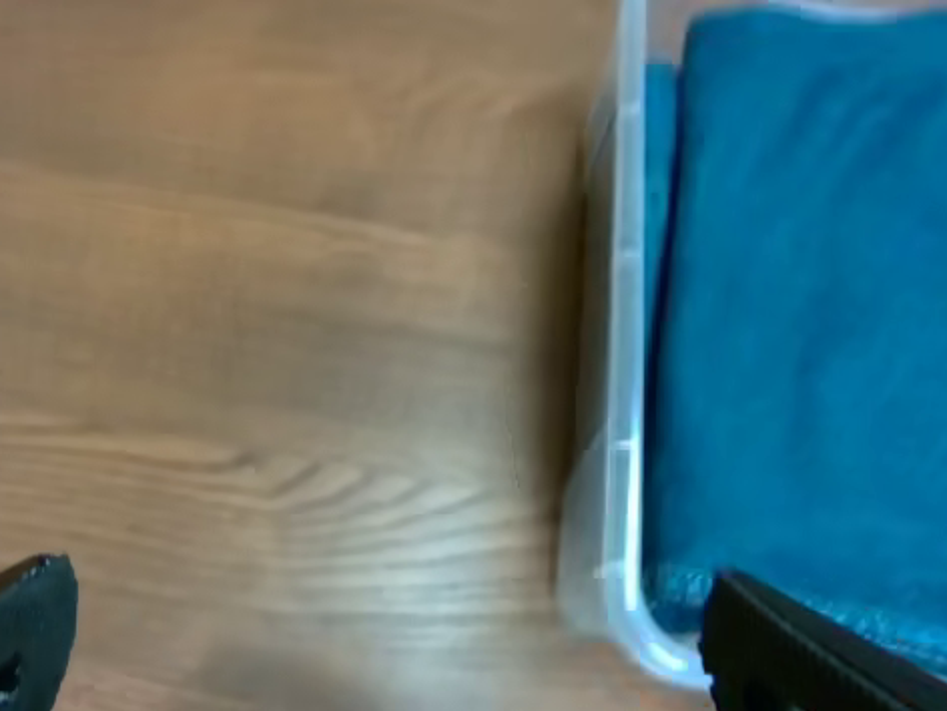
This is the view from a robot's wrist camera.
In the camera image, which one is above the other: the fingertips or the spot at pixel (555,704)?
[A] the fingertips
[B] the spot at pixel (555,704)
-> A
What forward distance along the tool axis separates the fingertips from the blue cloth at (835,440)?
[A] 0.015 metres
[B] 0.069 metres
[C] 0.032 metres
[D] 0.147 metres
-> D
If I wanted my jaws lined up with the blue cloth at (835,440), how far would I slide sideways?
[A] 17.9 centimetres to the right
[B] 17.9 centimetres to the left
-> A
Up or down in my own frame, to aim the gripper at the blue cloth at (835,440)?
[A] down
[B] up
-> A
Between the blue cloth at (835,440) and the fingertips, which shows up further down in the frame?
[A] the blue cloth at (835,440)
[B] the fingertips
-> B
